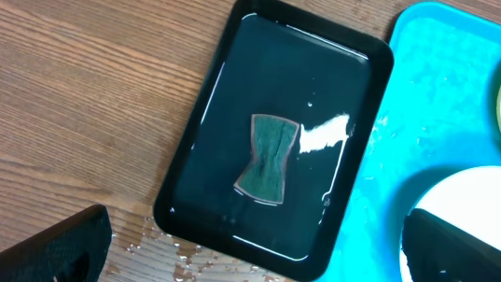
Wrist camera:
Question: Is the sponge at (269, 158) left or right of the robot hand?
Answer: right

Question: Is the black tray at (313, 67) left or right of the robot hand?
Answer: right

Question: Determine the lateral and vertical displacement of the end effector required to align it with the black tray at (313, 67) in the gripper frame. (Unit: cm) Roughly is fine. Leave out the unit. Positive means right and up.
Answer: (6, -4)

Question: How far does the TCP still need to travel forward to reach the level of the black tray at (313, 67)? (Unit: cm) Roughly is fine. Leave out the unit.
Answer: 28

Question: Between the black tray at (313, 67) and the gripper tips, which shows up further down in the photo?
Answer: the gripper tips

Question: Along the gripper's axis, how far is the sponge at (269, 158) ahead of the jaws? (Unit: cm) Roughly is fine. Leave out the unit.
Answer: 20

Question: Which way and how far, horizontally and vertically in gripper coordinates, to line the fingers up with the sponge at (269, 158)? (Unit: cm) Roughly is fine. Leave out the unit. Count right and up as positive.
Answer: (1, -11)

